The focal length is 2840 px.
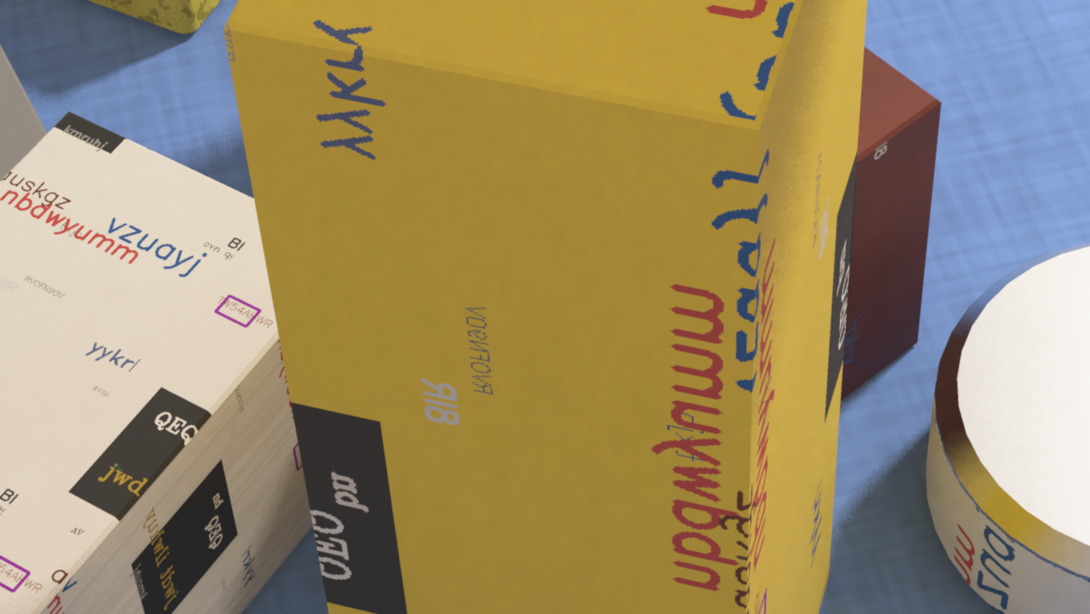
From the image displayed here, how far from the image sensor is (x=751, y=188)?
0.365m

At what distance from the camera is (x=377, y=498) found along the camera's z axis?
44.7 centimetres

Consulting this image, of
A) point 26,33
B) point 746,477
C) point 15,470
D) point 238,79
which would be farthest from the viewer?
point 26,33

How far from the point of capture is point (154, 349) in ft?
1.715

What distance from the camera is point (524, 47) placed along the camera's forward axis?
1.200 feet

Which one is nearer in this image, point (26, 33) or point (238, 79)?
point (238, 79)

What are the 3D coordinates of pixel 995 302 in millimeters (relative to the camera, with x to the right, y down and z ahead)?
(88, -1, 557)

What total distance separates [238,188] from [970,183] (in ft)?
0.530

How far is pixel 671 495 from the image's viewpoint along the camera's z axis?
0.423 metres

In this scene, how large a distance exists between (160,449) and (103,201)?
2.43 inches

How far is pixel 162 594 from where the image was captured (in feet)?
1.724

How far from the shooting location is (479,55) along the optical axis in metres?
0.365

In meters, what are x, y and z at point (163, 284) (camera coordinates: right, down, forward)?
(-0.072, -0.004, 0.533)

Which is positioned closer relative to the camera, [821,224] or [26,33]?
[821,224]

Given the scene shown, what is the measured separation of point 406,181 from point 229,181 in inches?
9.98

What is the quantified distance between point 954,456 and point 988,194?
0.330 ft

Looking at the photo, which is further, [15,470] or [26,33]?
[26,33]

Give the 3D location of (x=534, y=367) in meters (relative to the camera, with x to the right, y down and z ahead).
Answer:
(-0.002, 0.009, 0.408)

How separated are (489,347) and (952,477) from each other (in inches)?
6.24

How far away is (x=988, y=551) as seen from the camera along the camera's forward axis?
537mm

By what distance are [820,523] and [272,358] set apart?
0.106m

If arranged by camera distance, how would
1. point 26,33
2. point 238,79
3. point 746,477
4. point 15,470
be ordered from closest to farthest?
point 238,79, point 746,477, point 15,470, point 26,33

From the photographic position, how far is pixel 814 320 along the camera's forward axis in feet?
1.483
